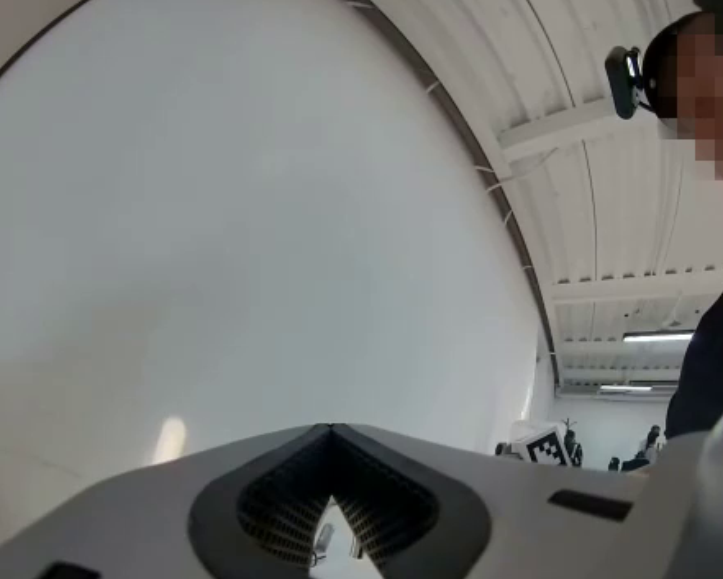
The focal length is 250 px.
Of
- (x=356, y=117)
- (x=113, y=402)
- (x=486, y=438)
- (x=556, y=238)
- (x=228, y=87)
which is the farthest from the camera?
(x=556, y=238)

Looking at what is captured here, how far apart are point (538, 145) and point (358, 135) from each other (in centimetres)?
124.7

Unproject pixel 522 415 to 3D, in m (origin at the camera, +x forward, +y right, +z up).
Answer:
(2.039, 1.563, -1.168)

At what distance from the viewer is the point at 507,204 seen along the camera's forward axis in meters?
1.770

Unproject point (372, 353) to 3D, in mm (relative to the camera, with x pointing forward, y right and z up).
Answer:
(639, 32, -167)

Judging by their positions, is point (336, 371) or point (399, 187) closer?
point (336, 371)

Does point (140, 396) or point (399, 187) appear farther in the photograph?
point (399, 187)

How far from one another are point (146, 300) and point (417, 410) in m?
0.790

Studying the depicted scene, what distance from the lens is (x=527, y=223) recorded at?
1790 millimetres

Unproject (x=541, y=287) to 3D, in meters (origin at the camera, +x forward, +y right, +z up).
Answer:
(2.433, 1.941, 0.038)

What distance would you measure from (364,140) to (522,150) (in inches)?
46.62

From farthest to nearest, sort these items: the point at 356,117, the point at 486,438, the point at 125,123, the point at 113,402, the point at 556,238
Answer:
the point at 556,238 > the point at 486,438 > the point at 356,117 > the point at 125,123 > the point at 113,402

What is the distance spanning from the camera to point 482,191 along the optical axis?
161.3 centimetres

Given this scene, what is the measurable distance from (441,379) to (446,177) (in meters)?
0.934

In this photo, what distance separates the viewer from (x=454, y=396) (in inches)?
38.00

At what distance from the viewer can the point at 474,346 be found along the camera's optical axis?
115.8cm

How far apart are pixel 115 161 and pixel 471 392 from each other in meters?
1.429

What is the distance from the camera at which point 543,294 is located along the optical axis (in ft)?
8.281

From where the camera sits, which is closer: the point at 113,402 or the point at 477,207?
the point at 113,402

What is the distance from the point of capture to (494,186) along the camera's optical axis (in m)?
1.585

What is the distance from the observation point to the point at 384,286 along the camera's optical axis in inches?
27.72

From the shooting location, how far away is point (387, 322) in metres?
0.695

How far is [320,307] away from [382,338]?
0.223 metres
